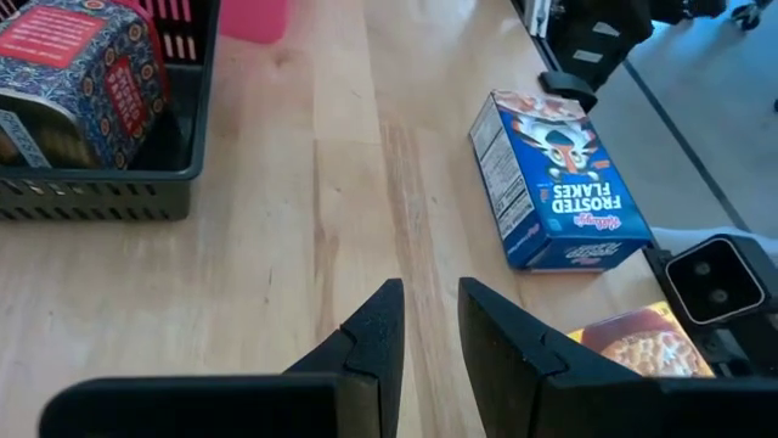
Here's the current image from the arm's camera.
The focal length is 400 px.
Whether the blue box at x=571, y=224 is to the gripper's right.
Yes
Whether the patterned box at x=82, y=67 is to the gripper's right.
No
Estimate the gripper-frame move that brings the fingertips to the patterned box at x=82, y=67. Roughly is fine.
Go 14 centimetres to the left, 6 centimetres up and 7 centimetres forward.
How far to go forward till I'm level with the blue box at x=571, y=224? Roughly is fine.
Something like 11 centimetres.
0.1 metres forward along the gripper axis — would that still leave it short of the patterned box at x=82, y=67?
No
